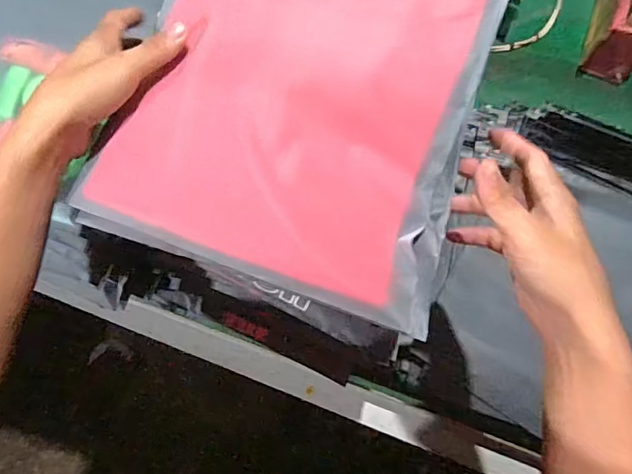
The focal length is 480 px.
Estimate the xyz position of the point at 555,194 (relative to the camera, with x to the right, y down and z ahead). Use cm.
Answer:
(16.4, -3.2, 36.2)

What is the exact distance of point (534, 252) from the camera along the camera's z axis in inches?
13.29

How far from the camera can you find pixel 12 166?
29.1cm

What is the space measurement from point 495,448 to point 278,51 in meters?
0.50

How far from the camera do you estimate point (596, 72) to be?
0.83m

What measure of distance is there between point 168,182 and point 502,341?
0.46m

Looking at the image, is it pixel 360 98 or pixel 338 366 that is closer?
pixel 360 98

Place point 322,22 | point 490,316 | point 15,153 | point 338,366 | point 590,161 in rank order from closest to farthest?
1. point 15,153
2. point 322,22
3. point 338,366
4. point 490,316
5. point 590,161

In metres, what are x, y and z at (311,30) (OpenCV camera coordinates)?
(-0.004, -0.151, 0.339)

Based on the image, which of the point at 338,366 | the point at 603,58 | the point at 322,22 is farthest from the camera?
the point at 603,58

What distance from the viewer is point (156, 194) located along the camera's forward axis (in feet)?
1.06

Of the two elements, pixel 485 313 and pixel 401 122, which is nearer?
pixel 401 122

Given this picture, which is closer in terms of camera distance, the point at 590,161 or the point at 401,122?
the point at 401,122

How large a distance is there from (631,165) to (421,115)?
48.8cm

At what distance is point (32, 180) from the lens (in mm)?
304

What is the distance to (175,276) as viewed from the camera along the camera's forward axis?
0.57 meters

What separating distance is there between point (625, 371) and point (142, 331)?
1.712ft

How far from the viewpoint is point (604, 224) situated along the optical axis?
27.28 inches

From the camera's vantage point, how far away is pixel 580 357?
1.146 ft

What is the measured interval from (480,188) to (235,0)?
0.23 metres

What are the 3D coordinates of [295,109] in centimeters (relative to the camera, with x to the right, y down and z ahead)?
(-1.6, -9.0, 32.9)

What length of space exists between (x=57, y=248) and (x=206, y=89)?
23.4 centimetres

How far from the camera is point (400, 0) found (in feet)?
1.13
